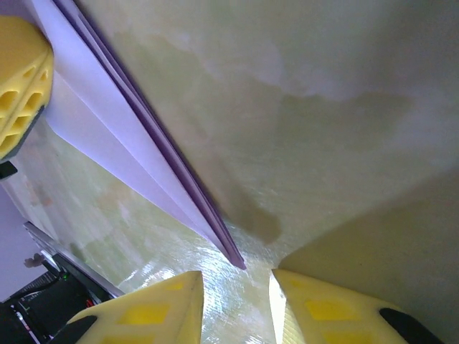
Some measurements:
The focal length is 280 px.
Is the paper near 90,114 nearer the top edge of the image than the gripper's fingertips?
Yes.
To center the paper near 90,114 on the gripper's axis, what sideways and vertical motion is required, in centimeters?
It's 6.3 centimeters to the left and 4.5 centimeters up in the gripper's frame.
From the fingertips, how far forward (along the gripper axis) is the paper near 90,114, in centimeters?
I'd say 5.1 centimeters.
